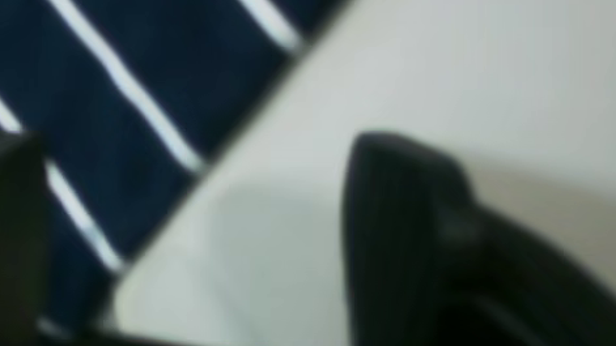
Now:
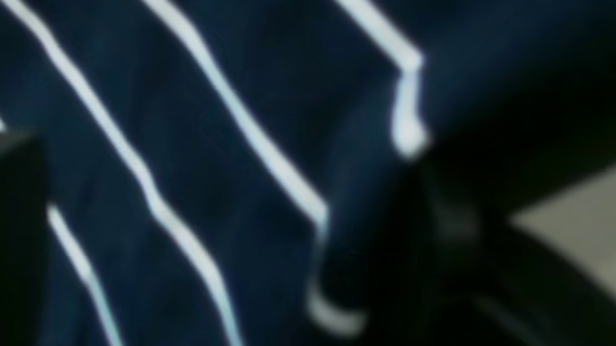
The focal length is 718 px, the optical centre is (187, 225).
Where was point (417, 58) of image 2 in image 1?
out of view
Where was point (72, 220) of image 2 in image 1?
out of view
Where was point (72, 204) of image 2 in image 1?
out of view
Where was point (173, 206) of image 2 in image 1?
out of view
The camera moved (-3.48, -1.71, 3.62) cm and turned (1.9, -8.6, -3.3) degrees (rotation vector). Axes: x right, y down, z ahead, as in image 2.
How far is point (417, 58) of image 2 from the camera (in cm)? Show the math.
Same point in image 1: out of view, so can't triangulate
Estimated depth: about 10.2 cm
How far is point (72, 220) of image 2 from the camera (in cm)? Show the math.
Same point in image 1: out of view, so can't triangulate
Estimated depth: about 15.0 cm
